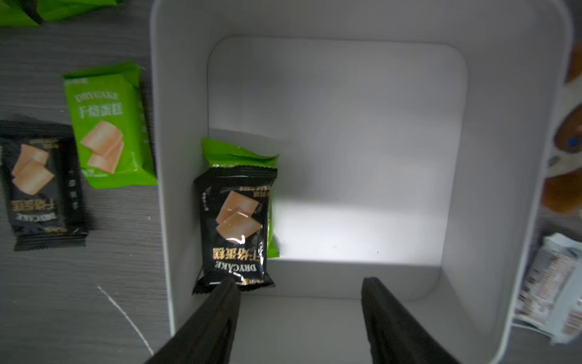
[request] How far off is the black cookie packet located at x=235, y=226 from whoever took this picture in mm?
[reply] 120 mm.
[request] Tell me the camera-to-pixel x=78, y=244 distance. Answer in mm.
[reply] 151 mm.
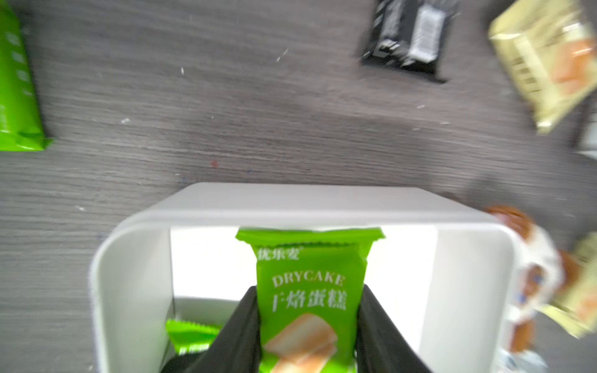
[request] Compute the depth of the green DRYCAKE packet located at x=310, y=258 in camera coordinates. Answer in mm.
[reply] 69 mm.
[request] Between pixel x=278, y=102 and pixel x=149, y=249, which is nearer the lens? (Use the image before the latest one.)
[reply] Pixel x=278, y=102.
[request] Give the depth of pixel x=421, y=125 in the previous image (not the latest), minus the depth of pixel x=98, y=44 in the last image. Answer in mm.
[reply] 37 mm.
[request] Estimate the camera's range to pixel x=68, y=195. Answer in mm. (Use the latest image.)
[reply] 121 mm.
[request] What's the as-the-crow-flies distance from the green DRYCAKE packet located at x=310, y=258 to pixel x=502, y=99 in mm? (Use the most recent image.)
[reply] 182 mm.
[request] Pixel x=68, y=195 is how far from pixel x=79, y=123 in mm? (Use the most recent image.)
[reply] 40 mm.
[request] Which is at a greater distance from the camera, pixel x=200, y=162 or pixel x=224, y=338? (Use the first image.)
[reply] Pixel x=200, y=162.
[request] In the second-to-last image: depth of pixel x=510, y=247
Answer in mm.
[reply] 111 mm.
